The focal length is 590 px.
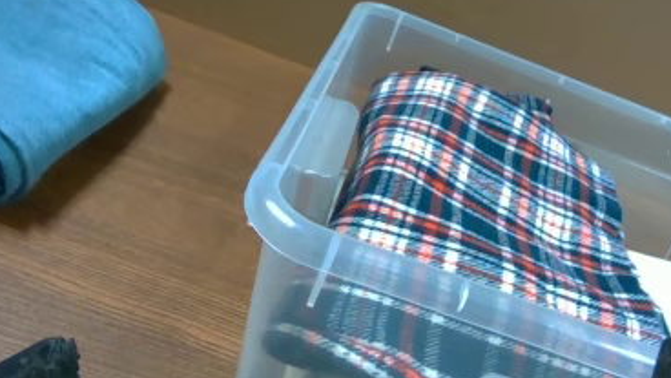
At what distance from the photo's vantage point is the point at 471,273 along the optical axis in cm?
25.5

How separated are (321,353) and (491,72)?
26.0cm

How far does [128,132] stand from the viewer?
42.6 cm

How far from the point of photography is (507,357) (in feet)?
0.656

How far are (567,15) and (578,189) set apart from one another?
0.264m

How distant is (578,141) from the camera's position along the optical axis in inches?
16.55

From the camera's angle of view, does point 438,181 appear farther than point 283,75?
No

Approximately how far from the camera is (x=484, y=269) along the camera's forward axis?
0.849ft

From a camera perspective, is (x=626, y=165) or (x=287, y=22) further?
(x=287, y=22)

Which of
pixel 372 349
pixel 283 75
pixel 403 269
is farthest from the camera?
pixel 283 75

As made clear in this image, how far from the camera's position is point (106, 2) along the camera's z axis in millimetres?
443

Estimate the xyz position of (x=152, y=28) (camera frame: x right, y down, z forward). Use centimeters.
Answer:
(-14.0, -12.4, 45.8)

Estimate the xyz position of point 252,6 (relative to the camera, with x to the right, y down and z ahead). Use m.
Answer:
(-0.083, -0.184, 0.594)

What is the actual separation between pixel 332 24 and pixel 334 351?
43.5 centimetres

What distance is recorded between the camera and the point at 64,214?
344 mm

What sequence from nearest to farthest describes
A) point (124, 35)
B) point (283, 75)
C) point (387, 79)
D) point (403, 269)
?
point (403, 269), point (387, 79), point (124, 35), point (283, 75)

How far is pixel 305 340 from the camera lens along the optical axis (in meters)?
0.216

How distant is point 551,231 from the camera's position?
0.307 meters

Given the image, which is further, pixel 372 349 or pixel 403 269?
pixel 372 349

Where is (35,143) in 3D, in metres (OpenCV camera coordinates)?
(-0.156, -0.024, 0.316)

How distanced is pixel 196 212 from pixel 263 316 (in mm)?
173

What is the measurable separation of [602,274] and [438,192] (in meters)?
0.091

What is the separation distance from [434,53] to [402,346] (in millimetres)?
247
